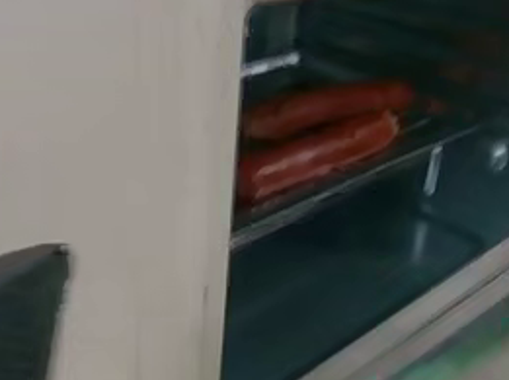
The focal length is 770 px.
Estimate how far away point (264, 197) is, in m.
0.305
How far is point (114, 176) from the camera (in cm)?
19.5
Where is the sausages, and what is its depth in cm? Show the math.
Pixel: (320, 137)
Edges: (308, 133), (325, 179)
Size in pixels = sqrt((325 - 308)**2 + (179 - 133)**2) = 49 px
Real size ~ 2.2 cm
Depth = focal length * real size / size in pixels = 770 * 2.2 / 49 = 34.6 cm
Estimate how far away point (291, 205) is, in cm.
30.9
